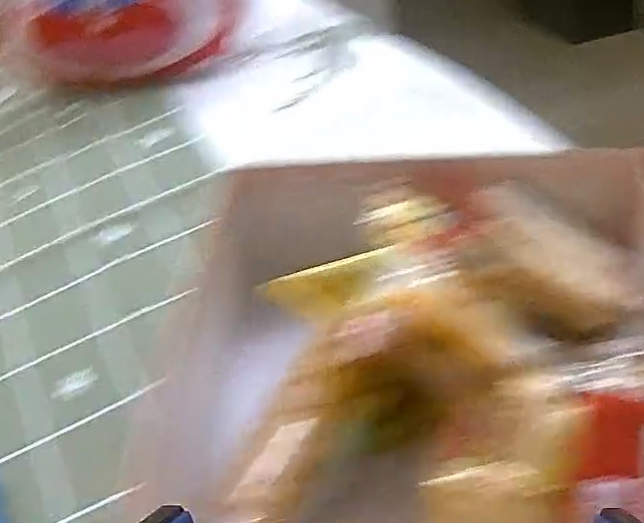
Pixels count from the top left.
The actual distance between the surface at (86, 35) and the surface at (77, 519) is close to 392 mm.
The actual distance between the surface at (319, 223) and the surface at (29, 86) is close to 373 mm.
The actual distance between the surface at (523, 29) and the surface at (483, 67) is close to 314 mm.
The camera's distance to the surface at (523, 29) comes out to 2305 mm.
